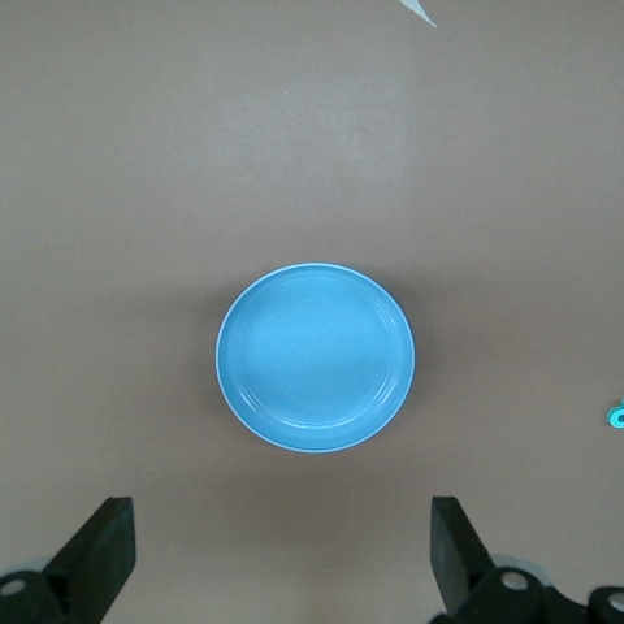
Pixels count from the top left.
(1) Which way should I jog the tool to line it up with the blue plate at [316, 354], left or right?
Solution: right
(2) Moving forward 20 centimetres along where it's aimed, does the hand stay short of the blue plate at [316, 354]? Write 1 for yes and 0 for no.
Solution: 1
